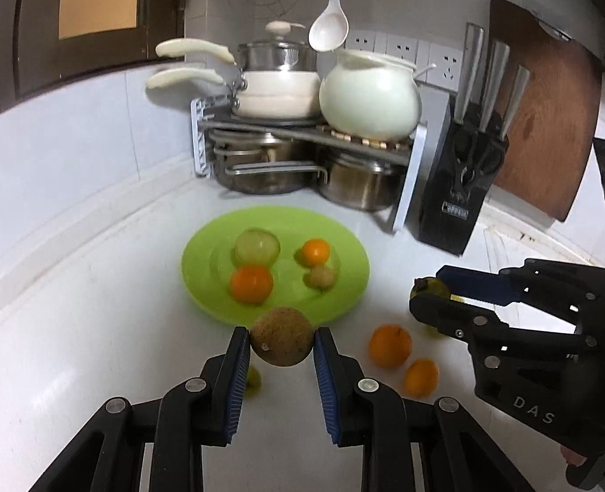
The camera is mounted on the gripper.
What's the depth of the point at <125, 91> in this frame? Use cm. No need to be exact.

Around 31 centimeters.

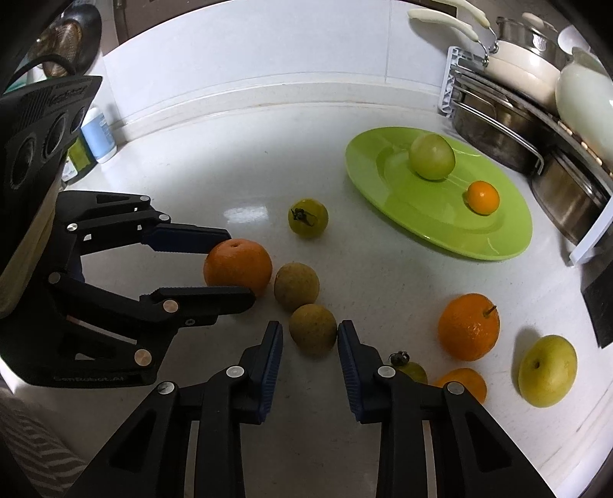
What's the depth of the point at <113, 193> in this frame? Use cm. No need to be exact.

Around 11 centimeters.

